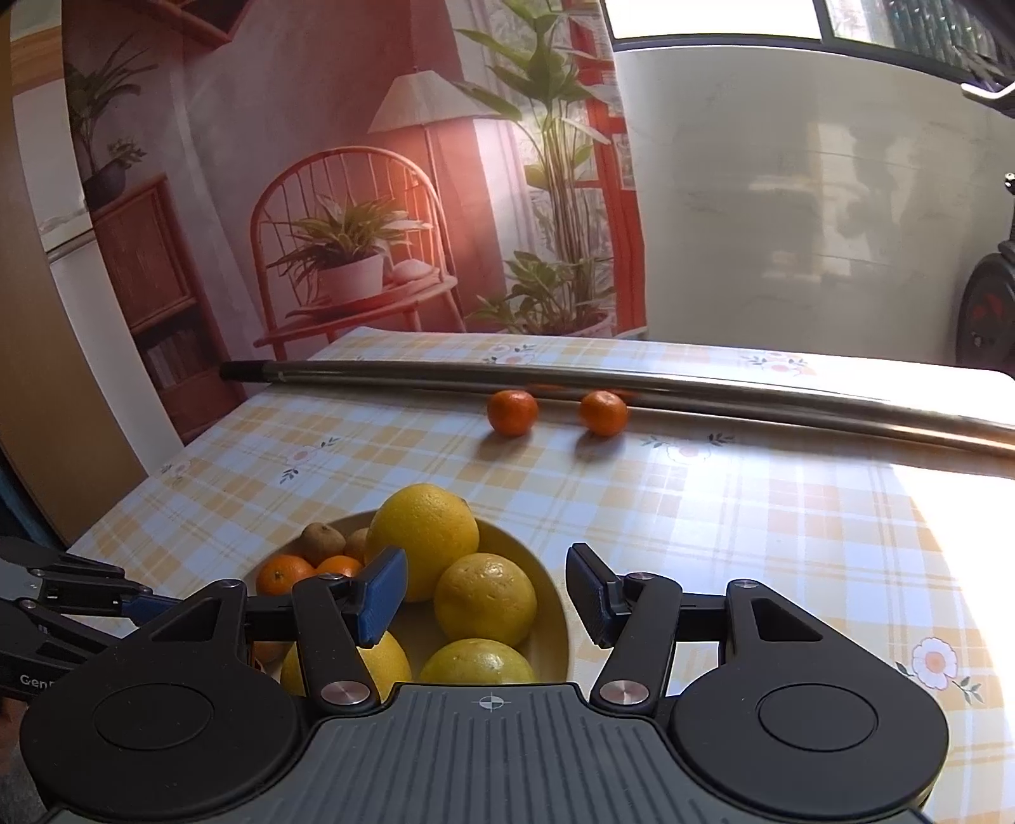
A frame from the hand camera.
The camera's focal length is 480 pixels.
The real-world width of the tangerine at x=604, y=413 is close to 3.6 cm.
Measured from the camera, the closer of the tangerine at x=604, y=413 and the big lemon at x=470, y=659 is the big lemon.
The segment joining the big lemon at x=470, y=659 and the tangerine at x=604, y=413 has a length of 21.2 cm.
